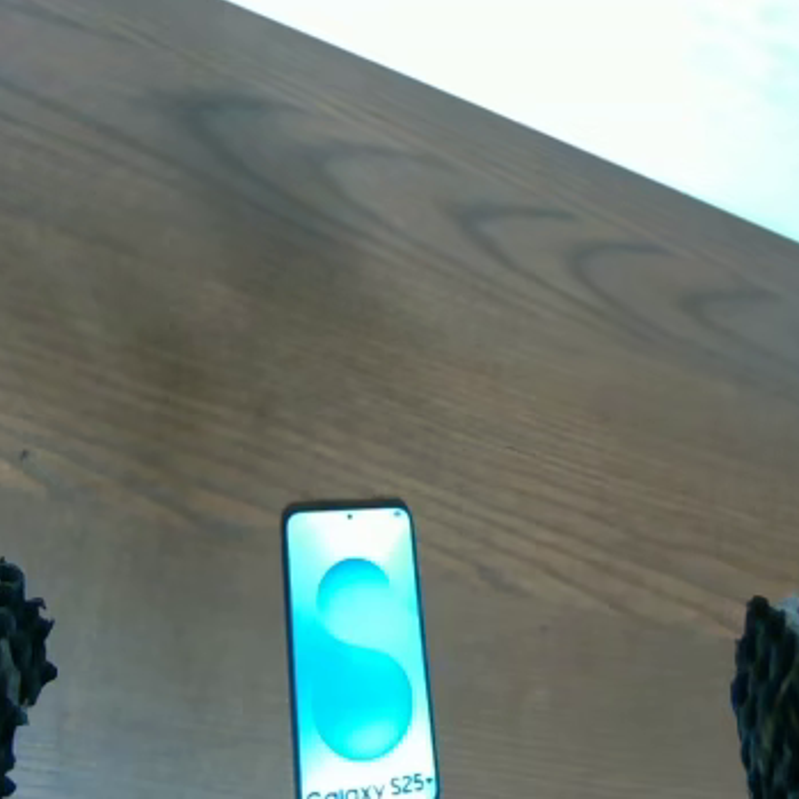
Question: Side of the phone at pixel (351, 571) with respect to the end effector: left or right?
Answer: I'd say left.

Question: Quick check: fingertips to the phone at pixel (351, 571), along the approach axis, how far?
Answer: Approx. 0.249 metres.

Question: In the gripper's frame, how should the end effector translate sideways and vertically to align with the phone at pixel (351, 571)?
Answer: The gripper should go 0.024 metres to the left and 0.196 metres down.

